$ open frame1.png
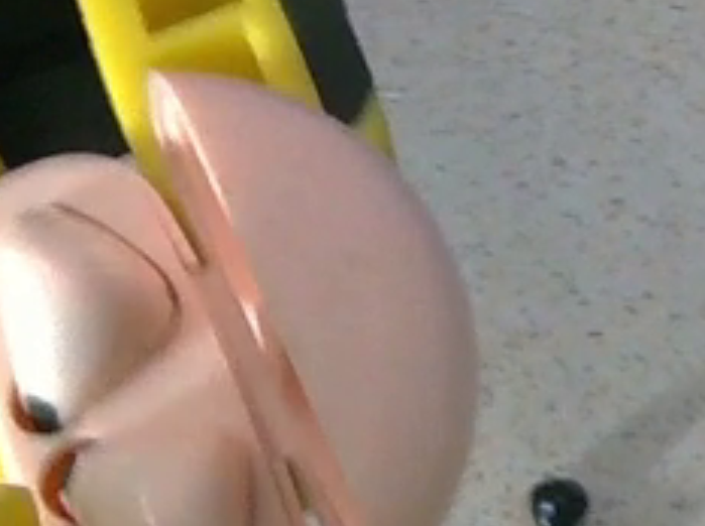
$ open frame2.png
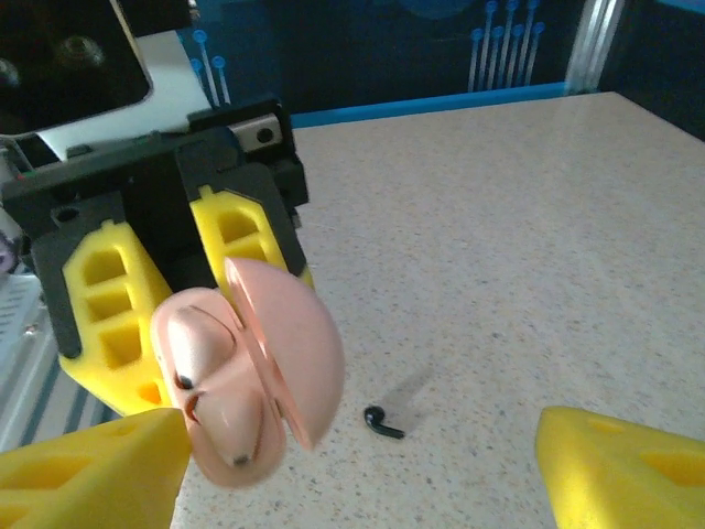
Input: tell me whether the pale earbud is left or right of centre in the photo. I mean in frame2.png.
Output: left
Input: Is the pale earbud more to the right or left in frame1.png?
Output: left
